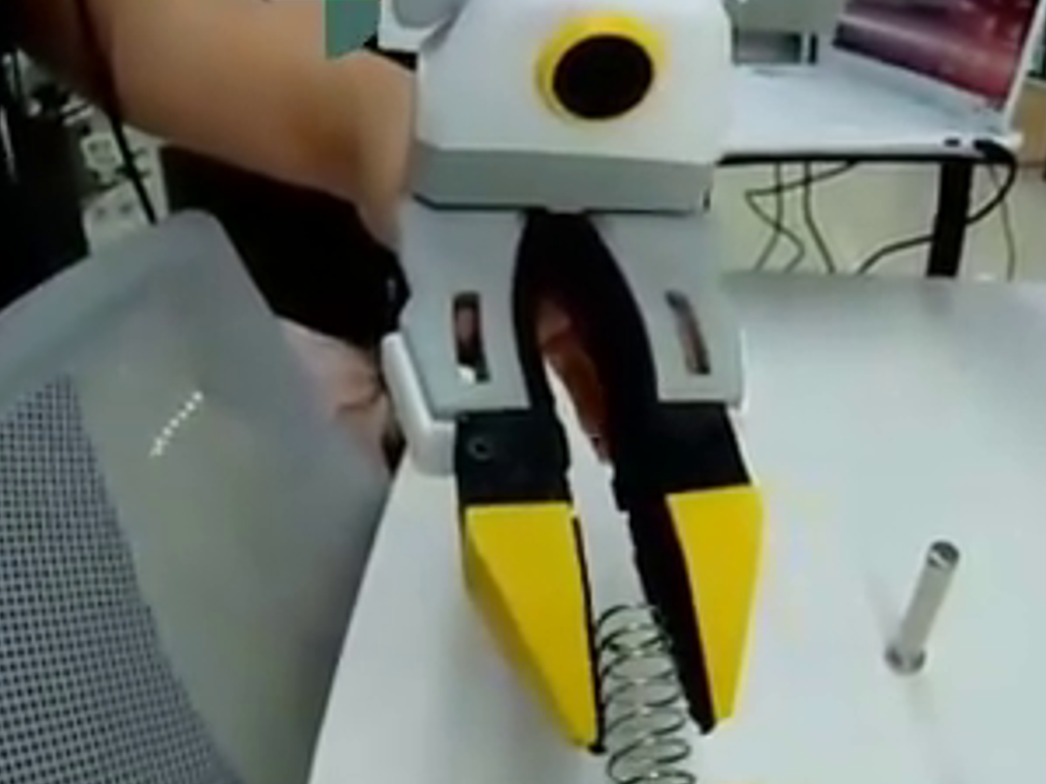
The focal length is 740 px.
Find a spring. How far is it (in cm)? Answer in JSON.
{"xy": [655, 743], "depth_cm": 13.1}
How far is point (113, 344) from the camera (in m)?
0.225
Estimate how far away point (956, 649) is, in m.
0.279
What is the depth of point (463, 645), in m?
0.284
